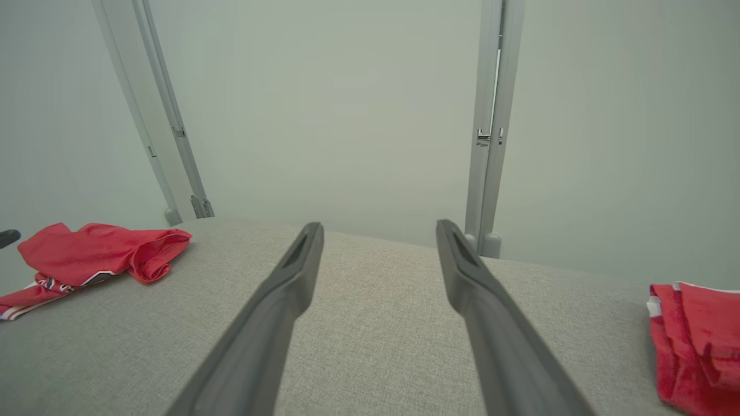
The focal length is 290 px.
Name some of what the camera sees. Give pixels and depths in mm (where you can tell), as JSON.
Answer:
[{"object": "garment", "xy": [98, 251], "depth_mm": 401}, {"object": "folded cloth", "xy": [699, 340]}]

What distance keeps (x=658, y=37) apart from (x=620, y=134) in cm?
16.5

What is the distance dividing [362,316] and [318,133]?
557mm

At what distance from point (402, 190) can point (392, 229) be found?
0.12m

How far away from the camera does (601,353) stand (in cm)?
25.9

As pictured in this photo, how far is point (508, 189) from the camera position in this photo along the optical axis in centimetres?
64.3

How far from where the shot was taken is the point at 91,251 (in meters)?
0.40

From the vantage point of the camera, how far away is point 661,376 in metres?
0.22

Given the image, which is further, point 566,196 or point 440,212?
point 440,212

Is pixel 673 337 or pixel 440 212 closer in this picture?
pixel 673 337

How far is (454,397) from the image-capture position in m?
0.23

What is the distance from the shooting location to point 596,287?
34.7 centimetres

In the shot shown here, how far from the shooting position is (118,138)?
0.80 meters

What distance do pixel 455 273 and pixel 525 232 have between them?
0.68 m

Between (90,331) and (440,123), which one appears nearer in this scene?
(90,331)

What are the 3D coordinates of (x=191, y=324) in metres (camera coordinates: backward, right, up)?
(-0.319, -0.203, -0.134)

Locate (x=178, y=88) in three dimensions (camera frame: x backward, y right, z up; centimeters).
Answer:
(-88.5, -60.4, 37.2)

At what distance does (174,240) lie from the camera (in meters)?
0.44
